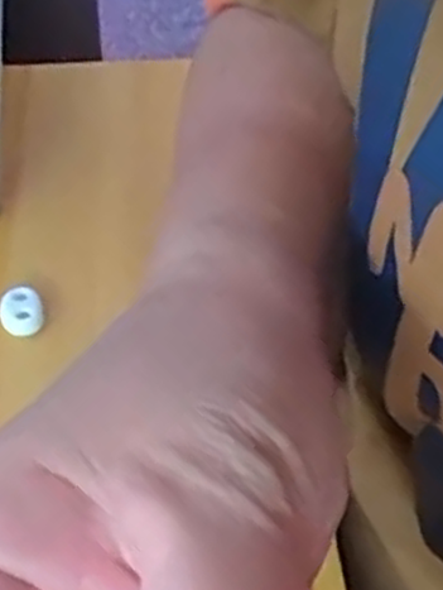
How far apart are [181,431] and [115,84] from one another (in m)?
0.36

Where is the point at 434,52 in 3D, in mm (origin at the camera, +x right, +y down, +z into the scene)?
(44, -51, 194)

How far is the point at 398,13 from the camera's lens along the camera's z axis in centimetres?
20.0

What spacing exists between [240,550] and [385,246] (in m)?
0.11

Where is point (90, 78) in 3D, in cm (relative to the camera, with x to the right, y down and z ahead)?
(-6.8, -11.2, 47.0)

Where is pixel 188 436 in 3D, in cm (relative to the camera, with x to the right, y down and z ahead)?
(-0.5, 2.1, 13.5)

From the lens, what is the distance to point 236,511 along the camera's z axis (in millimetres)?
122

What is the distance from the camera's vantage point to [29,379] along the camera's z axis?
30.9cm

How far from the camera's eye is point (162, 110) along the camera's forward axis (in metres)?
0.45

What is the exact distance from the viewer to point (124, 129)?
44.2 cm

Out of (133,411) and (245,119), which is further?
(245,119)

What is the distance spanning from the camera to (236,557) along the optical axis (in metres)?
0.11

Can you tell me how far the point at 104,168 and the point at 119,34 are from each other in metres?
1.37

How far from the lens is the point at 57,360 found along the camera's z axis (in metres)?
0.32

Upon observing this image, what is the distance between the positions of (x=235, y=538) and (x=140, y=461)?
0.84 inches

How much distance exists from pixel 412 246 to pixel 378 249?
1.2cm

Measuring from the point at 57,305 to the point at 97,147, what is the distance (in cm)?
12.3

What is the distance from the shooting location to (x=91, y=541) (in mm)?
129

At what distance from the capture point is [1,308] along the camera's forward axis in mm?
323
